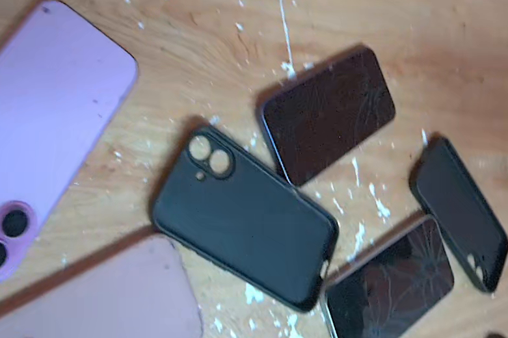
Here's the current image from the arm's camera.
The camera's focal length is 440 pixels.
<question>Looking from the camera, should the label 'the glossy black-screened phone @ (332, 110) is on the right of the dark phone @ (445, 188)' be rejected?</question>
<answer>yes</answer>
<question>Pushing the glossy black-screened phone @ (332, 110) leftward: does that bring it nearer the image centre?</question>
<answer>yes</answer>
